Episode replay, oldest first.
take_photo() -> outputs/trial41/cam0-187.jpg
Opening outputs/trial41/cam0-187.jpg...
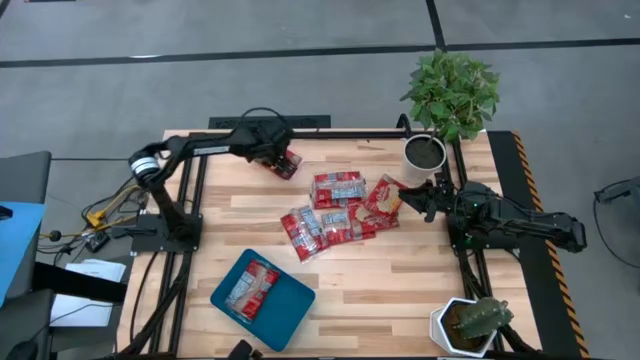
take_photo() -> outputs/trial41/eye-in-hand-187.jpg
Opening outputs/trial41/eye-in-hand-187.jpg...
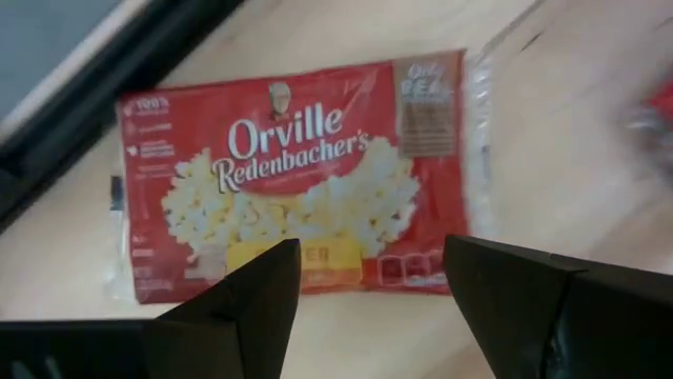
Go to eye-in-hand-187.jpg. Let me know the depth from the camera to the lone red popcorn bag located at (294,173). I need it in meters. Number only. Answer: 0.174
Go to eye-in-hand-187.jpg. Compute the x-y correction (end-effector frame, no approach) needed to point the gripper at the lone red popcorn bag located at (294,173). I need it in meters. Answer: left by 0.033, up by 0.006
